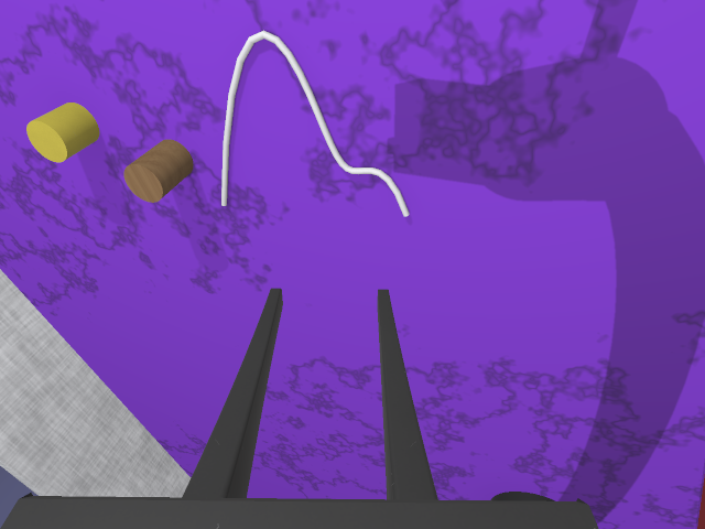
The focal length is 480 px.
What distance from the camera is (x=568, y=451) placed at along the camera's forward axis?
1.466ft

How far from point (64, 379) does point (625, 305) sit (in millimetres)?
806

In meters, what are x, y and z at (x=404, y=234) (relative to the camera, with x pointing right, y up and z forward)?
(0.038, 0.022, 0.349)

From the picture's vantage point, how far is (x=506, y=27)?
0.246 m

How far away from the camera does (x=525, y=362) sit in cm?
39.2

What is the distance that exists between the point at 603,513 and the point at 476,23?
49.0cm

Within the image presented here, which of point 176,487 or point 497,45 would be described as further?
point 176,487

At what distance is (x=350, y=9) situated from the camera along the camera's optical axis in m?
0.264

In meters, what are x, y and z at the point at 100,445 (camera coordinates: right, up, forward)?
(-0.432, -0.311, 0.826)

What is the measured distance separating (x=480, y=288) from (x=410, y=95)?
0.152 metres

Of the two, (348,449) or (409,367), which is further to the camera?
(348,449)

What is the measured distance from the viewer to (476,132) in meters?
0.285

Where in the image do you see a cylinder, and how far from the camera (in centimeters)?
(159, 170), 33.7 centimeters

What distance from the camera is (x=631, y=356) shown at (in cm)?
35.4

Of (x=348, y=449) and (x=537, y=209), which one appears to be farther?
(x=348, y=449)

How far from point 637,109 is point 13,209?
538mm

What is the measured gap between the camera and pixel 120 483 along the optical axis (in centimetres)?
85.6

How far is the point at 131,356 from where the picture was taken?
59.7 cm
